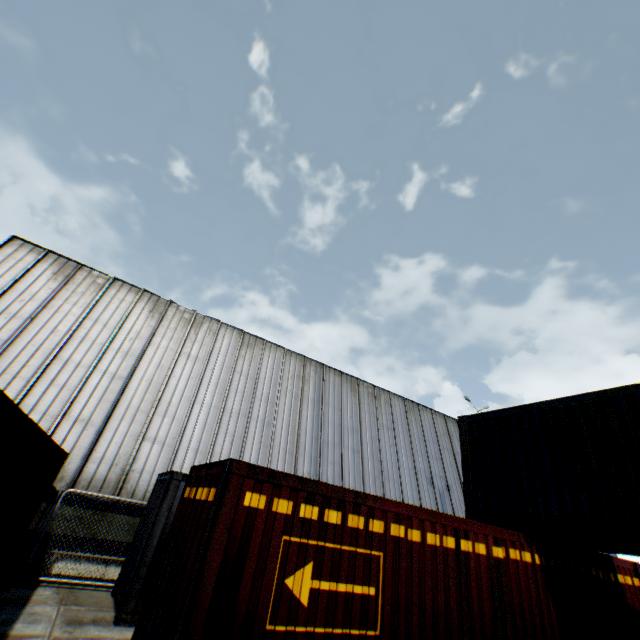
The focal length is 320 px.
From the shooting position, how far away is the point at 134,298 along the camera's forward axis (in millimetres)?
16578

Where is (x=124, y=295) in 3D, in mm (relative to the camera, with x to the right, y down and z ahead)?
(-10004, -1254, 16375)

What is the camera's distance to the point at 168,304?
57.0 ft

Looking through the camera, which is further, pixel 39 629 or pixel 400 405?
pixel 400 405

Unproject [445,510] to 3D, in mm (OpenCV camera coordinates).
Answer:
(7819, 11869, 19938)

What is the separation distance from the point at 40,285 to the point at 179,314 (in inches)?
233

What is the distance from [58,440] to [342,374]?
1509 cm

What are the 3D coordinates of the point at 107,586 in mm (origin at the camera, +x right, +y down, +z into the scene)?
(-6293, 7892, 9477)

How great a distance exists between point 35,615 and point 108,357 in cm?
959

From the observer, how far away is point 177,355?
52.3ft

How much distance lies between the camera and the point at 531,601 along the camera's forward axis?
21.3 ft

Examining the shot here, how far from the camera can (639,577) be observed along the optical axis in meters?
8.76

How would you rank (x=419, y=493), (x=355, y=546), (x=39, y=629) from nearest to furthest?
(x=355, y=546) → (x=39, y=629) → (x=419, y=493)

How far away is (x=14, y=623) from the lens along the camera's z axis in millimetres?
5965

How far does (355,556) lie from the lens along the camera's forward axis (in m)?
4.98

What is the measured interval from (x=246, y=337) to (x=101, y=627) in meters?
13.7

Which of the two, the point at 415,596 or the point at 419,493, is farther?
the point at 419,493

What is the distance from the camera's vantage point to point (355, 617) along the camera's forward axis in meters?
4.62

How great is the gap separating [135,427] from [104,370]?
2882 mm

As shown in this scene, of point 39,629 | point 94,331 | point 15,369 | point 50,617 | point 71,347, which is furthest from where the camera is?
point 94,331

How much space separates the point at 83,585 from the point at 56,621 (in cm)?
350

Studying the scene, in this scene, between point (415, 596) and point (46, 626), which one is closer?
point (415, 596)

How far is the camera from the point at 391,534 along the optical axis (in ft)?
17.8
